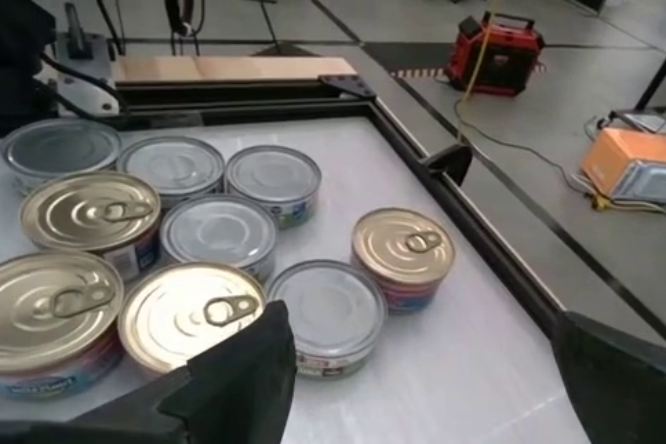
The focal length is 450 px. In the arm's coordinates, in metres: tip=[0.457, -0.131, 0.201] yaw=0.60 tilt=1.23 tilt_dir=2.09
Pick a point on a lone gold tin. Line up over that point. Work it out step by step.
Lone gold tin: pixel (404, 254)
Spot straight below the gripper: below the image
Offset right in the image ≈ 0.033 m
Offset up in the image ≈ 0.200 m
Image right, in the arm's axes = (cos(yaw), sin(yaw)) = (cos(0.60), sin(0.60)) = (0.825, 0.565)
Image up, in the arm's axes = (-sin(yaw), cos(yaw)) = (-0.565, 0.825)
Move = offset right * image right + offset up * image up = 0.033 * (0.825, 0.565) + 0.200 * (-0.565, 0.825) = (-0.086, 0.184) m
New position = tip + move = (0.457, -0.131) + (-0.086, 0.184) = (0.371, 0.053) m
Length of the move = sqrt((-0.086)^2 + 0.184^2) = 0.203 m
Lined up already (within 0.02 m)? 0.203 >= 0.02, so no
